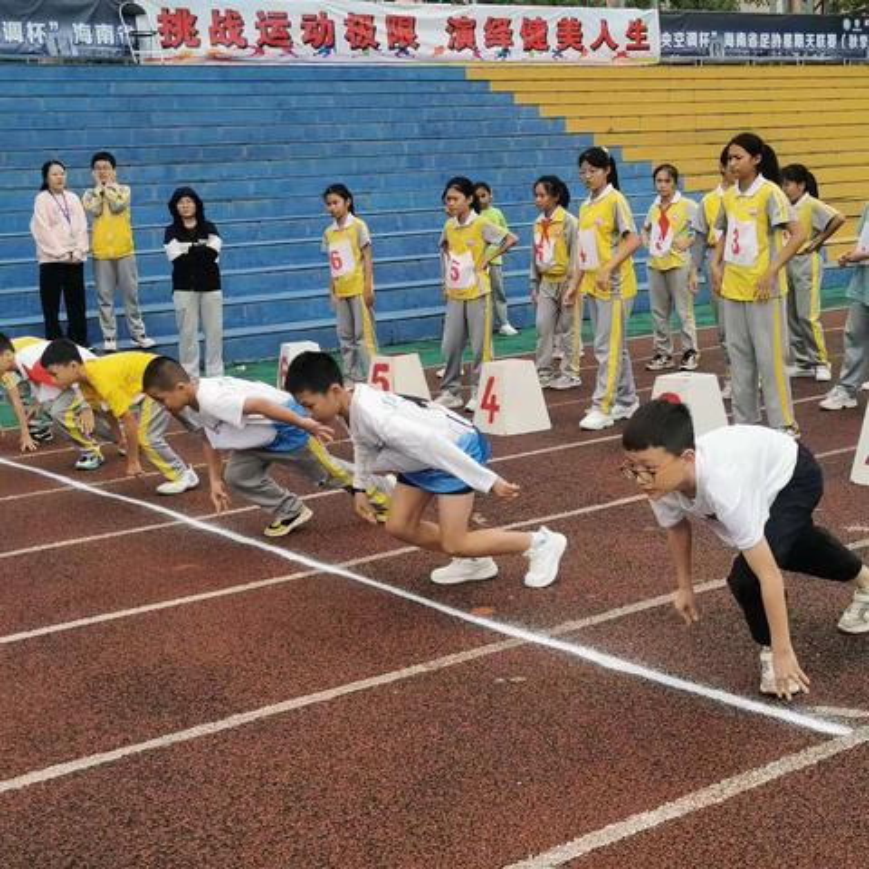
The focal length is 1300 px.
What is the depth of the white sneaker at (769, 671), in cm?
450.0
